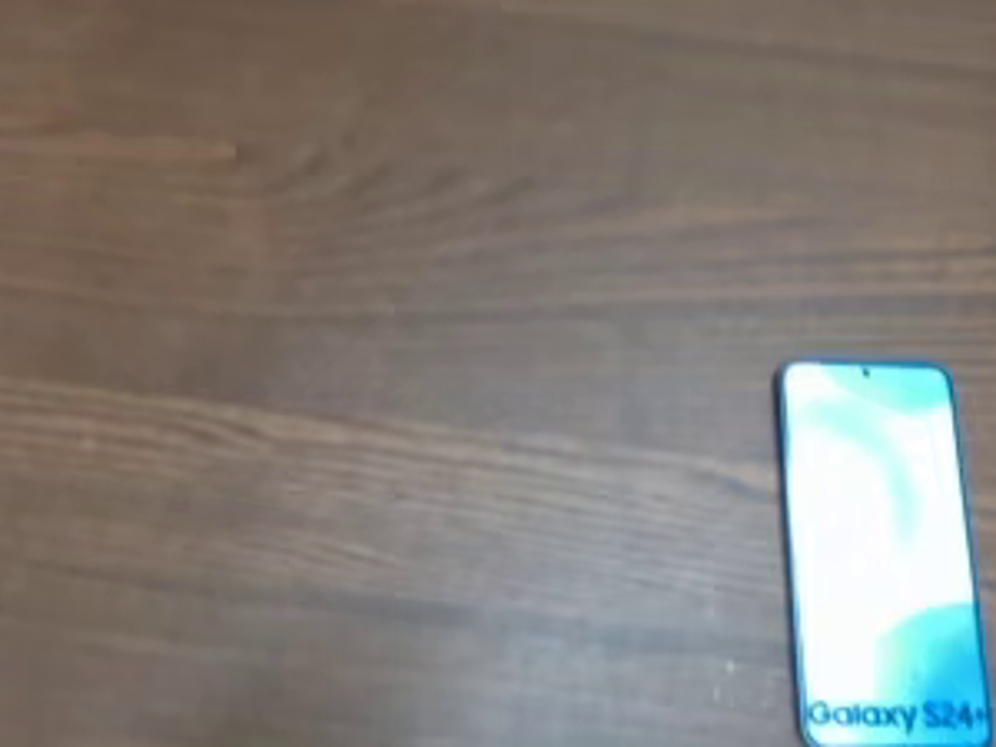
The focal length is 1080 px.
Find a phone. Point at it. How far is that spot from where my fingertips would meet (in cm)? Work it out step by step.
Where the fingertips would meet: pixel (493, 734), depth ≈ 9.5 cm
Phone: pixel (874, 479), depth ≈ 45.4 cm
Ahead = object depth - fingertip depth = 45.4 - 9.5 = 35.9 cm
Right of the fingertips ≈ 15.7 cm
Down from the fingertips ≈ 2.0 cm
Distance = sqrt(ahead^2 + right^2 + down^2) = sqrt(35.9^2 + 15.7^2 + 2.0^2) = 39.2 cm
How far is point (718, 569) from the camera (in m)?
0.445
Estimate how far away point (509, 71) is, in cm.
52.1
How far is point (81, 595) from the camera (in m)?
0.427
